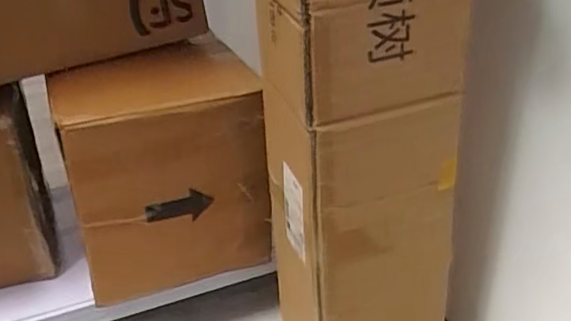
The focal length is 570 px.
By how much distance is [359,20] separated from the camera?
0.565 m

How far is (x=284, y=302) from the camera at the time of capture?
1097 mm

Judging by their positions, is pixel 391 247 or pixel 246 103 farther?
pixel 246 103

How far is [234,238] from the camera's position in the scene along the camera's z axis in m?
0.954

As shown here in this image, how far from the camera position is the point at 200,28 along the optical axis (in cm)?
94.4

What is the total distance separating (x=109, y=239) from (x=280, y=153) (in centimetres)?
30.0

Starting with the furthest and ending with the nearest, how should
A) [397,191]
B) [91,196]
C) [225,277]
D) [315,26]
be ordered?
[225,277]
[91,196]
[397,191]
[315,26]

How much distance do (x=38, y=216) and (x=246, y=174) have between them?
1.169 feet

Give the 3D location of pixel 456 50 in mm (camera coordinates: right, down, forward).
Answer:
(188, -121, 615)

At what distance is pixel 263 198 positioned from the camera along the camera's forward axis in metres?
0.950

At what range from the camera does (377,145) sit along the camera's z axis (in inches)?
25.17

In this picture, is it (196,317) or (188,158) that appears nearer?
(188,158)

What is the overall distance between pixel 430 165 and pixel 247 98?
0.310 meters

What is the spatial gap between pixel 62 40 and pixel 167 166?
0.437m

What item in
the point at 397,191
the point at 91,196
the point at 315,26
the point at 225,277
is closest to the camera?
the point at 315,26

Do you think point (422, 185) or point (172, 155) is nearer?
point (422, 185)

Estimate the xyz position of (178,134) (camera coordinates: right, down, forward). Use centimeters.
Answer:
(-15.9, -4.0, 84.5)

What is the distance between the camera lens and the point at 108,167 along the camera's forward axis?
2.679 feet

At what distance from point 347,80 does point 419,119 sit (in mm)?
116

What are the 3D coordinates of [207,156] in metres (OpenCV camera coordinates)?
(-0.122, -0.006, 0.884)

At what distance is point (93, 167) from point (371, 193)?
39.8 cm

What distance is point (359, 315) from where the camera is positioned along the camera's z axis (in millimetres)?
754

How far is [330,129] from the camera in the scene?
0.610 metres
